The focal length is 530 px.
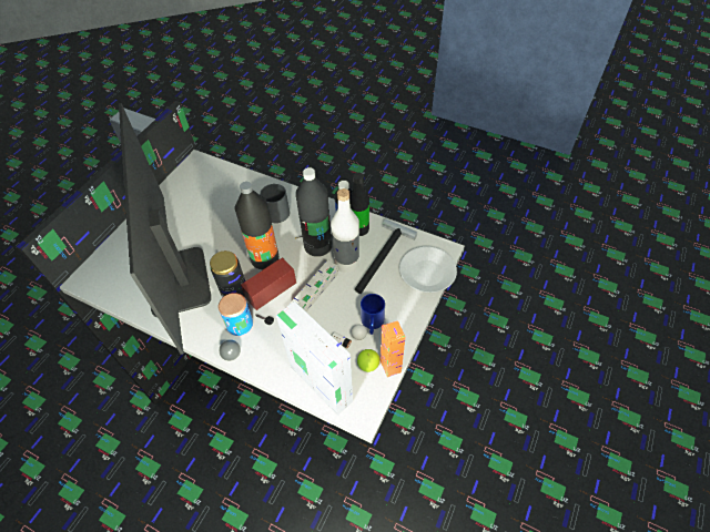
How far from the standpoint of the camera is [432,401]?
2272 mm

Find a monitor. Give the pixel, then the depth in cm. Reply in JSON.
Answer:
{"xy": [158, 244], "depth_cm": 138.4}

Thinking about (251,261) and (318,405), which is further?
(251,261)

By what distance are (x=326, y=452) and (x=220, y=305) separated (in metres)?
1.035

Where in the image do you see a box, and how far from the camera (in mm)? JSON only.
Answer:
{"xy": [316, 286], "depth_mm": 1498}

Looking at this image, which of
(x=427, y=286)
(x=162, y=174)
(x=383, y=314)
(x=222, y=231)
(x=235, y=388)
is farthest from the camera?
(x=235, y=388)

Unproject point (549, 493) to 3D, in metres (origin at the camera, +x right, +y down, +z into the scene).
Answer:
(0.749, 0.878, 2.046)

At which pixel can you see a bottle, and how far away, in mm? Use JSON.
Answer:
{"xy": [361, 203], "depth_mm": 1542}

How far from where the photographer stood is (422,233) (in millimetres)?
1660

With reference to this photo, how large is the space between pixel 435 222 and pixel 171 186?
1495mm

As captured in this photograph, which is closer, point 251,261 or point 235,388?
point 251,261

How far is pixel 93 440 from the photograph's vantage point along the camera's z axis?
7.235ft

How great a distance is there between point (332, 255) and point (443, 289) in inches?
13.86

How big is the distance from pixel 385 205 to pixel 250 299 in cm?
158.4

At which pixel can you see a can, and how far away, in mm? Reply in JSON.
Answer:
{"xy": [235, 314], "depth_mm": 1374}

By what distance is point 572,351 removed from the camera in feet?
7.856

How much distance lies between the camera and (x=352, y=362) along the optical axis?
1.406m

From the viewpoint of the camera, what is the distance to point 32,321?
8.361 ft

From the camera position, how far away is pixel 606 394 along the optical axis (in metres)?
2.275

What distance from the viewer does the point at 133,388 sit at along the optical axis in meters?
2.337

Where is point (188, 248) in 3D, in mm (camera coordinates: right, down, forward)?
(-513, -53, 1632)
